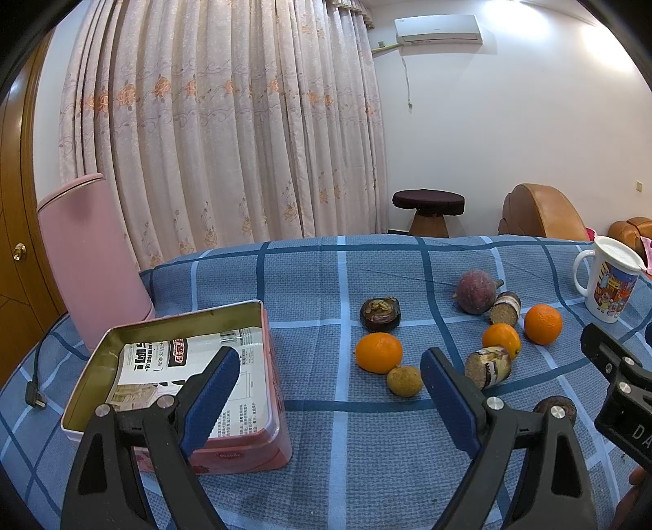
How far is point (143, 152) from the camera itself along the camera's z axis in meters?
0.669

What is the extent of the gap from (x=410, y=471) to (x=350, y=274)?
222mm

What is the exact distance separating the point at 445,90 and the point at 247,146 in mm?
1938

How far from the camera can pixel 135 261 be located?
0.723m

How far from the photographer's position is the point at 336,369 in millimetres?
210

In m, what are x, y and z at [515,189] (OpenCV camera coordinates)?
(1.224, -0.597, 1.220)

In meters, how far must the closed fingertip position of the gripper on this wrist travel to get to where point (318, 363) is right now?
0.097

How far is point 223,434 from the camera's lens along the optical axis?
0.501 feet

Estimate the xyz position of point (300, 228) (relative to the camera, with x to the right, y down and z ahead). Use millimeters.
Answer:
(-161, -303, 1405)

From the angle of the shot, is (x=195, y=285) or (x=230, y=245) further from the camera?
(x=230, y=245)

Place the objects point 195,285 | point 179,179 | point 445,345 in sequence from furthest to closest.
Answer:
point 179,179
point 195,285
point 445,345

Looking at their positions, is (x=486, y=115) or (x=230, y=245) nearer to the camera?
(x=230, y=245)

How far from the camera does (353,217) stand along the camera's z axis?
2.008 metres

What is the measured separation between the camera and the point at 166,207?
81.1 cm

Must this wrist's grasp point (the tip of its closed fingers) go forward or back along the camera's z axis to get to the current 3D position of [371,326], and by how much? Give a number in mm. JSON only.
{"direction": "forward", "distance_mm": 115}

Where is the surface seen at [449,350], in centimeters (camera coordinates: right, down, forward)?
(11.6, 6.6, 21.4)

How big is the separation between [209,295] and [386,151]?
96.81 inches

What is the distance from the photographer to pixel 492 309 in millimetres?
227

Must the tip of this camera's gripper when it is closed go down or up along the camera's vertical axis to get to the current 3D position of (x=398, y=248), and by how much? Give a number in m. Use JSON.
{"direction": "up", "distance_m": 0.076}

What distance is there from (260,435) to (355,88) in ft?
7.496

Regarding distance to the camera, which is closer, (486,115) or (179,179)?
(179,179)

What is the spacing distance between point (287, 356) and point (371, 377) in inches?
3.25

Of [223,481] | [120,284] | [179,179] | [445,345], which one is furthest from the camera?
[179,179]

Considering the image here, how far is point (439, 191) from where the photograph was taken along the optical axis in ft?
6.789

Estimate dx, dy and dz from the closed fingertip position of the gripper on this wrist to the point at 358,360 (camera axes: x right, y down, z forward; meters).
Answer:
(0.025, 0.030, 0.069)

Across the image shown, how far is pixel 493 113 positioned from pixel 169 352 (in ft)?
8.622

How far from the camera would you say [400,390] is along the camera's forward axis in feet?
0.561
